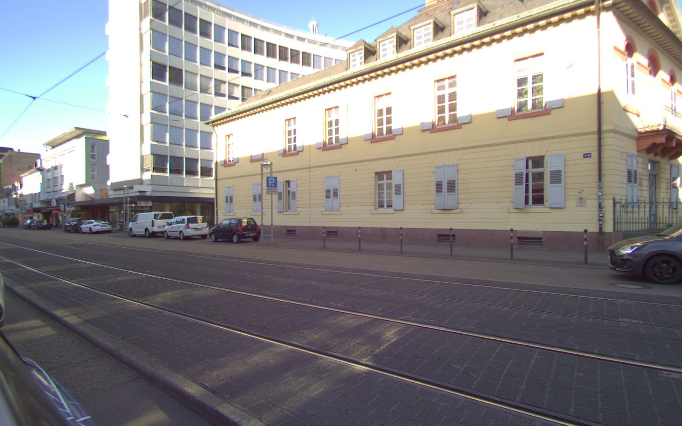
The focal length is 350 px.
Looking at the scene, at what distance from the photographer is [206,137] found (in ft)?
137

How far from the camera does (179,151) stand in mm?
39550

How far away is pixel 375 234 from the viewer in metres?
19.0

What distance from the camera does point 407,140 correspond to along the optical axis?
17.8m

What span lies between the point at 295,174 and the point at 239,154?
20.6 ft

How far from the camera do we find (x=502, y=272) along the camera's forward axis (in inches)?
366

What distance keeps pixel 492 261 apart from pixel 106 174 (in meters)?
56.4

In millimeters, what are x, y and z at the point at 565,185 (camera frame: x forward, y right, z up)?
(13527, 8771, 967)

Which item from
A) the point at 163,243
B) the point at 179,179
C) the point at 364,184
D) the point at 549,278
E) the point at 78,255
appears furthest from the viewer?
the point at 179,179

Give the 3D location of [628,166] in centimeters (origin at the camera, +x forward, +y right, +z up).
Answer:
(1335, 1102, 167)

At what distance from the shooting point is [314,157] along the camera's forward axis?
21877 mm

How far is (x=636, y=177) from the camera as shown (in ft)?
45.4

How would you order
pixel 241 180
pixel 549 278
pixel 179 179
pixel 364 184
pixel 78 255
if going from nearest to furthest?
pixel 549 278, pixel 78 255, pixel 364 184, pixel 241 180, pixel 179 179

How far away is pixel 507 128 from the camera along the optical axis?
14.8m

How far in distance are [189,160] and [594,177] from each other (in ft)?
125

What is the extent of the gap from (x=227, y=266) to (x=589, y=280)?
913 cm

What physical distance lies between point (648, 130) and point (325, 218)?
15.2 meters

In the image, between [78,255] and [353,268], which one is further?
[78,255]

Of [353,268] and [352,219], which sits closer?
[353,268]

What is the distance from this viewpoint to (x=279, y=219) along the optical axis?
24.0 meters

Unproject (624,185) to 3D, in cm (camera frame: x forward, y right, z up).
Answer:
(1315, 1070, 96)

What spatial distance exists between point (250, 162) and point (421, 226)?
14.1 m

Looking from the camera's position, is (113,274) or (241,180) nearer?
(113,274)
